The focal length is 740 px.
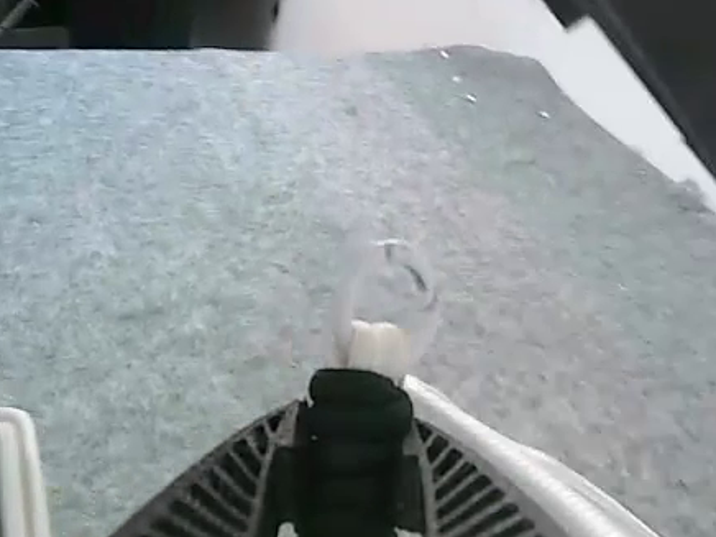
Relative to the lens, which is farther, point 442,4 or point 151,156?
point 442,4

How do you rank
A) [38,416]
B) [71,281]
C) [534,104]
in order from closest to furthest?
[38,416] < [71,281] < [534,104]

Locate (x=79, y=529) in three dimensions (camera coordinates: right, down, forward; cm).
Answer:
(-9.8, 9.3, 26.8)

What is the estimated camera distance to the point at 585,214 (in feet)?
1.602

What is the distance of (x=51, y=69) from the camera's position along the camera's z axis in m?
0.512

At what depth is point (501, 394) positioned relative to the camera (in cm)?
34.7

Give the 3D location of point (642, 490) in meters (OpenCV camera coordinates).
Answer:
(0.125, 0.097, 0.318)

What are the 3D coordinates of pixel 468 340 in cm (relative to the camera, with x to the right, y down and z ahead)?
(5.6, 3.7, 37.1)

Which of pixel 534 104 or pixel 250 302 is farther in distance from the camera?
pixel 534 104

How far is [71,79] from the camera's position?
0.506 metres

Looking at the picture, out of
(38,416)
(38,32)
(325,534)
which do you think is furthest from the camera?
(38,32)

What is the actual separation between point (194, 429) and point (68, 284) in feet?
0.340

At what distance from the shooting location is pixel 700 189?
566 millimetres

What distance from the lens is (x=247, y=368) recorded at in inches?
13.20

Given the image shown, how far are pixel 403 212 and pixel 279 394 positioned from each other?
0.164 m

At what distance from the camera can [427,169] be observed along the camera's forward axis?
50.0cm

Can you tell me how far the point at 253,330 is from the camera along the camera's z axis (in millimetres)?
353

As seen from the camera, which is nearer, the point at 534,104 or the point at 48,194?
the point at 48,194

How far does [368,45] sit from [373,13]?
4.4cm

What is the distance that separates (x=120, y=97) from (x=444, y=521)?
462 mm

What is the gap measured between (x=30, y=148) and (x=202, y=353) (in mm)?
188

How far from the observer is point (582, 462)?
324 millimetres
